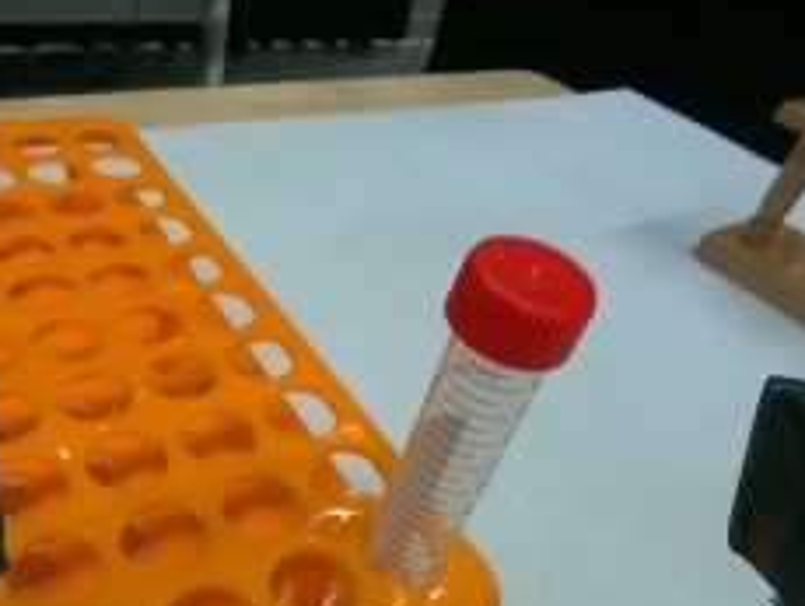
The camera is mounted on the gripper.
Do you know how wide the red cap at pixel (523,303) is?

My estimate is 19 mm.

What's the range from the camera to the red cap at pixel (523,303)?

Looks like 110 mm.

